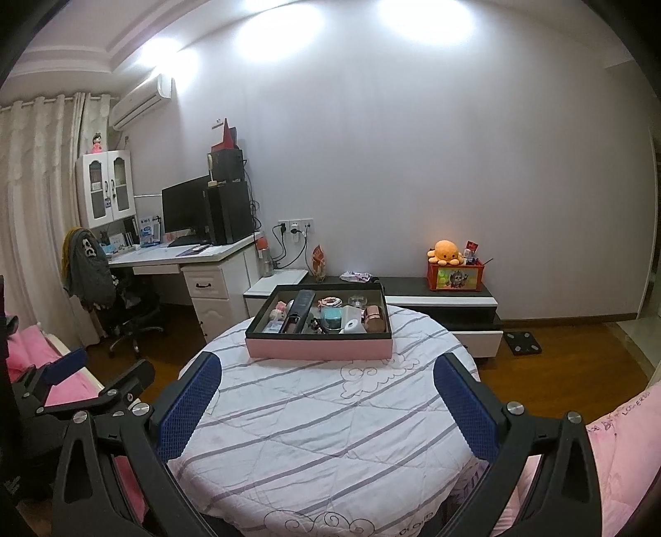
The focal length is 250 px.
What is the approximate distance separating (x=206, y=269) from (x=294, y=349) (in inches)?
41.15

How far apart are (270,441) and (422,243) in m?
1.490

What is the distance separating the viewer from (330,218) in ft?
5.279

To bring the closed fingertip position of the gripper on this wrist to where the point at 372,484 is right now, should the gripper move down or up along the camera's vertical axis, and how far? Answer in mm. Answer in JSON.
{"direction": "down", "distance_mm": 203}

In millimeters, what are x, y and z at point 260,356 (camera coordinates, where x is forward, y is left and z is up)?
(490, 132, -148)

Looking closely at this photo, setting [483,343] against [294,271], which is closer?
[483,343]

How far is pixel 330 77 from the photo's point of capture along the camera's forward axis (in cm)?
123.9

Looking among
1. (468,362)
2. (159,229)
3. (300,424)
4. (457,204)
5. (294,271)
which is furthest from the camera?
(159,229)

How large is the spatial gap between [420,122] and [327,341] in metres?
1.452

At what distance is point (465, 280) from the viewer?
4.357 feet

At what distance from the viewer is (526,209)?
1.258m

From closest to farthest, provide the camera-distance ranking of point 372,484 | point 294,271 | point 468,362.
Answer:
1. point 372,484
2. point 468,362
3. point 294,271

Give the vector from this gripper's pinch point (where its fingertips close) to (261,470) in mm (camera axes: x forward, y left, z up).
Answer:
(128, 84, -206)

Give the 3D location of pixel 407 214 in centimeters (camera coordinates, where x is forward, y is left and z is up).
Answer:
(148.8, -50.8, 42.9)

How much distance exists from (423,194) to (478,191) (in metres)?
0.373

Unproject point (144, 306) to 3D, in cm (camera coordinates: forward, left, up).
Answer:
(171.1, 149.4, -19.0)

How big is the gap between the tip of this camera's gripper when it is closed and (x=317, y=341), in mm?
337

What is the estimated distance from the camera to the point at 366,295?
2.166 ft

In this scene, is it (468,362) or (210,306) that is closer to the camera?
(468,362)

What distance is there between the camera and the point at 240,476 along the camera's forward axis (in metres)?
0.245

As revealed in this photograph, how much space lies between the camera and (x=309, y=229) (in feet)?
5.463

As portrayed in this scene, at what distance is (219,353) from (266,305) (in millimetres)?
162

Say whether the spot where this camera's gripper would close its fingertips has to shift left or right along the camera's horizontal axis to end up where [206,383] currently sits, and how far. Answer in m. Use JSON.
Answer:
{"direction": "left", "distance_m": 0.052}

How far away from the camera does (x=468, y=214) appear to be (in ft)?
4.562

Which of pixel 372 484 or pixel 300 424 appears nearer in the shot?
pixel 372 484

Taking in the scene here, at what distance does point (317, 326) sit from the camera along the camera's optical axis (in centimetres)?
56.5

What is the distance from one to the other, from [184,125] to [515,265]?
2.730 meters
